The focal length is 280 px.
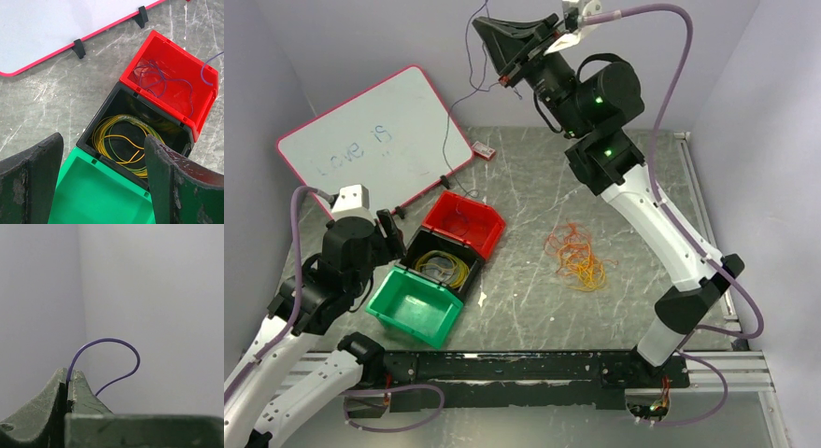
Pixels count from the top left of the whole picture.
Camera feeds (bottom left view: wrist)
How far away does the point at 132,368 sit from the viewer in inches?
29.26

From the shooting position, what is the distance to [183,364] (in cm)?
62.5

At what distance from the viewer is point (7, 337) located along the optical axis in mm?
694

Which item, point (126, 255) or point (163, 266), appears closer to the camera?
point (163, 266)

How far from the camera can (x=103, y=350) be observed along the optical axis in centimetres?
81.2

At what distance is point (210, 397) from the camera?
0.592 meters

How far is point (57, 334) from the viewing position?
0.798 metres

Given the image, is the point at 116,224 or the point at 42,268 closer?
the point at 116,224

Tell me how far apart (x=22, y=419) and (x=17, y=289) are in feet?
2.185

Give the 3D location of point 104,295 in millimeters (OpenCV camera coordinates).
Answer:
(-22, -108, 768)

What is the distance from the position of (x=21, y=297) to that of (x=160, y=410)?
17.63 inches

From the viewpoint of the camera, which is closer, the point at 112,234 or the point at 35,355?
the point at 112,234

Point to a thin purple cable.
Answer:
(107, 340)

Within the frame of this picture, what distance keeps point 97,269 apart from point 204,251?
12.10 inches

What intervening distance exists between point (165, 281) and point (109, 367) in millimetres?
307

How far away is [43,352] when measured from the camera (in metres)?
0.773

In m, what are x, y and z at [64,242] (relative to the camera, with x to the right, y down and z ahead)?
(-0.131, -0.256, 0.769)

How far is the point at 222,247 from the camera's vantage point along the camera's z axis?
51.6cm
